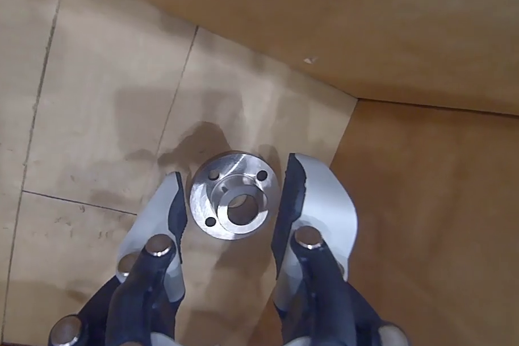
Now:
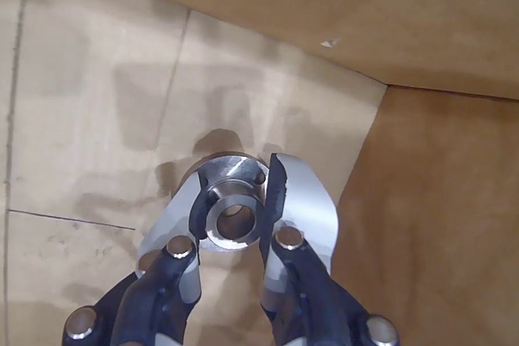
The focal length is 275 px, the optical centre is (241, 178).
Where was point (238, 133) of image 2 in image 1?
[232, 133]
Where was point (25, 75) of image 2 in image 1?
[53, 71]
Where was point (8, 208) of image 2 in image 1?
[23, 189]
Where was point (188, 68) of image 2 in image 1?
[193, 76]
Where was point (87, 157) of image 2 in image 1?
[100, 146]
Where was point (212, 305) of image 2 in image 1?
[202, 291]
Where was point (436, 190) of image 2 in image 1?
[395, 183]
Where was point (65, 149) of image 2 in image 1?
[81, 138]
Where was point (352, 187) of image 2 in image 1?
hidden
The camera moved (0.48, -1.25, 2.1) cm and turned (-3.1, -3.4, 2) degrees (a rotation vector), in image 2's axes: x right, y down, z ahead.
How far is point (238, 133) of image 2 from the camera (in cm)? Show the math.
Match in image 1: (232, 133)
Lens distortion: small
Without the rotation = (232, 133) rotated by (3.1, 3.4, -2) degrees = (246, 118)
Shift in y = 118 - 133 = -15 px
Pixels from centre = 118 - 178 = -60 px
Depth = (focal length * move down - pixels from centre * move ahead) / shift = (275 * (-1.25) - (-60) * 2.1) / (-15) = (-343.75 - (-126)) / (-15) = -217.75 / (-15) = 14.5 cm
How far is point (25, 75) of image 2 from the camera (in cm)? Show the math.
Match in image 1: (53, 71)
Lens distortion: too large to triangulate
Depth ~ 10.8 cm
